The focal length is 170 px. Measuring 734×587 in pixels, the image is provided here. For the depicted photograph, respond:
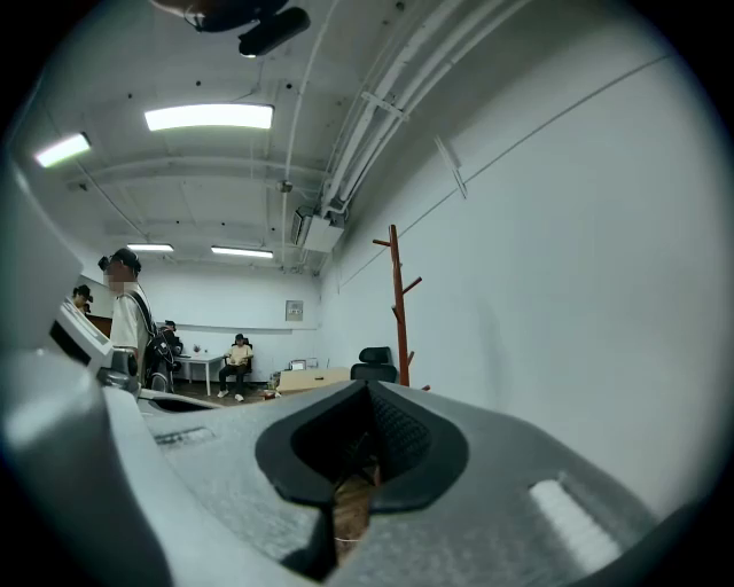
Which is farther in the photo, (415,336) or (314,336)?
(314,336)

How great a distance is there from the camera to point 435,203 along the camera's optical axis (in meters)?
1.204

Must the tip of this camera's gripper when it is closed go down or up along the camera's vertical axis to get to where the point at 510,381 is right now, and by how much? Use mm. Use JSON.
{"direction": "down", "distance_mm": 374}

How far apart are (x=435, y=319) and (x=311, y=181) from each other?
2.690m

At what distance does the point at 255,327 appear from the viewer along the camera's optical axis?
12.409 ft

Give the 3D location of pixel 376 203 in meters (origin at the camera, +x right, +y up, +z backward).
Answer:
(0.091, 1.158, -2.071)

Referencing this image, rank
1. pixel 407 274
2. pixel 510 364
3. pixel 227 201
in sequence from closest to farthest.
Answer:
pixel 510 364, pixel 407 274, pixel 227 201

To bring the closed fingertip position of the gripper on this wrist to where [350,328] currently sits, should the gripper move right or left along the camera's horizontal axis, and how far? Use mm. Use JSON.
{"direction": "left", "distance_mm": 282}

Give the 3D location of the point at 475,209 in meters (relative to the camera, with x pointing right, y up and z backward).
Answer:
(0.645, 0.517, -0.902)

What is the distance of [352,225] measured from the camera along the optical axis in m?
2.783

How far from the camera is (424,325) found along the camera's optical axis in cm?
124.6

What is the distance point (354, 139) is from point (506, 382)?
1946mm

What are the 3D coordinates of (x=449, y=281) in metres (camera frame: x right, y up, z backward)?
(0.521, 0.081, -1.078)

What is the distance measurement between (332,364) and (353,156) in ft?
11.254

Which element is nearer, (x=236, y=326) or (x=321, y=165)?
(x=321, y=165)

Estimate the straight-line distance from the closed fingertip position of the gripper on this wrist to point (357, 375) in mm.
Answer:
1728

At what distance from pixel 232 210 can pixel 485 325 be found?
3.969 m

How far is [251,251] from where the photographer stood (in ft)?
9.416

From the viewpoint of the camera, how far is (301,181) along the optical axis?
7.645 ft

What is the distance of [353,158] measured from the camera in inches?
58.77

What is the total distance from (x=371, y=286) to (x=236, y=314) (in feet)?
11.936

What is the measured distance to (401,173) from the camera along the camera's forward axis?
5.270 ft

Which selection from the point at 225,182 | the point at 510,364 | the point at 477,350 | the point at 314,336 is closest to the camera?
the point at 510,364

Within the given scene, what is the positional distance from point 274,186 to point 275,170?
0.240 meters

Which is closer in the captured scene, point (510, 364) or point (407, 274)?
point (510, 364)

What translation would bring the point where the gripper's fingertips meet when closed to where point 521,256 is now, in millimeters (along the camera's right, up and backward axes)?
(742, 236, -567)

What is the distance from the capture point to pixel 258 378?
3585mm
